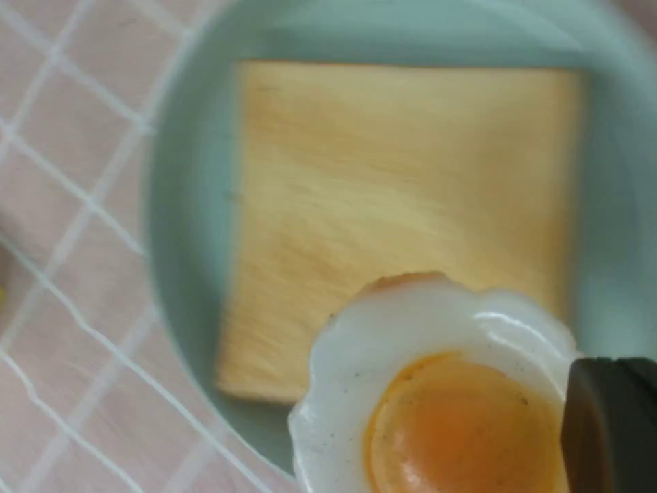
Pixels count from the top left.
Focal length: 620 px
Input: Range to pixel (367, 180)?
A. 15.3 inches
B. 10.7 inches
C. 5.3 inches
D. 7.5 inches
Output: D
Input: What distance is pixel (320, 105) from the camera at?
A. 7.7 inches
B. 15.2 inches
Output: A
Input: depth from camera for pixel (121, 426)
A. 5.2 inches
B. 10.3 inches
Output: B
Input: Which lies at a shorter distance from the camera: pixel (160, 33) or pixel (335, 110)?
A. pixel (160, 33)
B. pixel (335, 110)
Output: B
